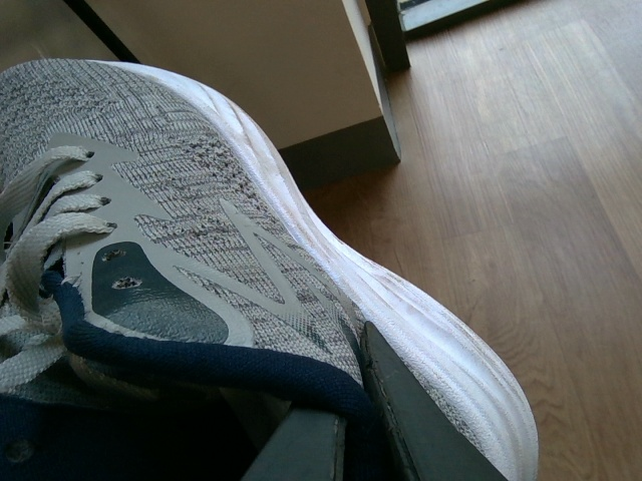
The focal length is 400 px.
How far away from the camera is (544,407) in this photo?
47.6cm

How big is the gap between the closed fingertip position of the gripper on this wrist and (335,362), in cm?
2.5

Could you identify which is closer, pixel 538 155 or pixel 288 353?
pixel 288 353

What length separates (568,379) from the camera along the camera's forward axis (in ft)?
1.572

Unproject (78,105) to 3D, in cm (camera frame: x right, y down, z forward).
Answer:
(-8.9, -5.1, 14.5)

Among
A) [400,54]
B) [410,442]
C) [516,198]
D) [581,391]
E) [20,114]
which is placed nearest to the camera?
[410,442]

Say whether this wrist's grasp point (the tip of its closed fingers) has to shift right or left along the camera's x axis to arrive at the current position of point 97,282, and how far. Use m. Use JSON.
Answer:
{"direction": "left", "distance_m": 0.053}

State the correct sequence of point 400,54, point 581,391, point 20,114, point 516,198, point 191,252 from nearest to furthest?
1. point 191,252
2. point 20,114
3. point 581,391
4. point 516,198
5. point 400,54

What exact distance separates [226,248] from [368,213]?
0.607 m

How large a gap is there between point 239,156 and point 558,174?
23.91 inches

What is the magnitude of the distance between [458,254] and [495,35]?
484mm

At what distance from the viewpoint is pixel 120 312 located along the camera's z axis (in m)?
0.073

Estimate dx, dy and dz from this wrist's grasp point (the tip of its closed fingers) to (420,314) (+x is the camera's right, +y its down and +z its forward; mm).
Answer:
(23, -1, 25)

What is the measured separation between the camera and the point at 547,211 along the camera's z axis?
57.9 centimetres

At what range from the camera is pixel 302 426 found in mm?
64

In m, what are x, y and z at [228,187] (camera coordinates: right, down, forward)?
(-0.028, -0.017, 0.120)

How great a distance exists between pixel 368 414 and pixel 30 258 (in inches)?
3.34

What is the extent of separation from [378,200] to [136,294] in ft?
2.094

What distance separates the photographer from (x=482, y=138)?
67.5 centimetres

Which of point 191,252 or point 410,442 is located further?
point 191,252

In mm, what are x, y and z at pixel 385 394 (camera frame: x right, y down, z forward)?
(12, 27, 72)

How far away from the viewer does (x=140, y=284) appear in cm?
8.0

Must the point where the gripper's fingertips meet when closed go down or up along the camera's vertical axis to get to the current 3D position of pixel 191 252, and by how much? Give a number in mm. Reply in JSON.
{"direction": "up", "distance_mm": 21}

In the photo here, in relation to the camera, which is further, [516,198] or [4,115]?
[516,198]

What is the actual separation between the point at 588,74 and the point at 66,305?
823 millimetres

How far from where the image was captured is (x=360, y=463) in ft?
0.217

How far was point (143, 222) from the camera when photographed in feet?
0.324
